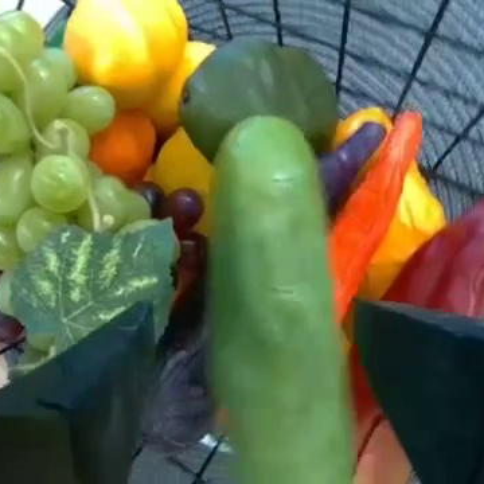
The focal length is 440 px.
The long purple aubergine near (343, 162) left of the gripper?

No.

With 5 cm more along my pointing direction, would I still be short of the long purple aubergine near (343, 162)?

Yes.

